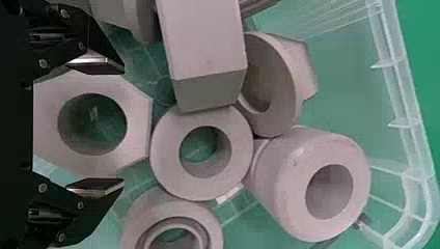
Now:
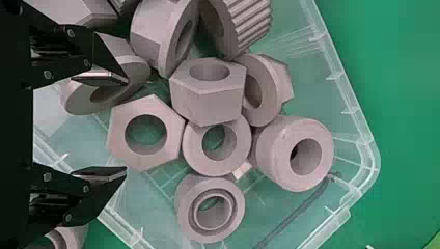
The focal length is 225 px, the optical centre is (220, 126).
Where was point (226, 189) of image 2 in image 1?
[200, 221]
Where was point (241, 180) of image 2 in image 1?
[224, 205]
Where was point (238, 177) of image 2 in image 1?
[220, 202]
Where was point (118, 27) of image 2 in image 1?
out of view
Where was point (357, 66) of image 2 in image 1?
hidden
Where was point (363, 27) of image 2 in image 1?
[405, 28]
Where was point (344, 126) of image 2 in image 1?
[386, 147]
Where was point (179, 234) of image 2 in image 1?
out of view
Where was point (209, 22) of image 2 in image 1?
out of view
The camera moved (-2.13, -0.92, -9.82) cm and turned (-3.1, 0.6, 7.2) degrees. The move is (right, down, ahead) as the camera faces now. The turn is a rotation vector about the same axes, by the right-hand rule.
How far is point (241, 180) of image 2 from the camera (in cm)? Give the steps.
In image 1: (224, 205)
Lens distortion: small
With the camera's turn undone = (224, 205) rotated by (3.1, -0.6, -7.2) degrees = (231, 191)
Disparity in y = 191 - 180 = 11 px
Pixels from centre = 191 - 126 = 65 px
Depth = (focal length · move down - pixels from centre · move ahead) / disparity = (225 · (-0.92) - 65 · (-9.82)) / 11 = (-207 - (-638.3)) / 11 = 431.3 / 11 = 39.2 cm
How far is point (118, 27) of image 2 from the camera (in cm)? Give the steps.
In image 1: out of view, so can't triangulate
Estimated depth ≈ 26.2 cm
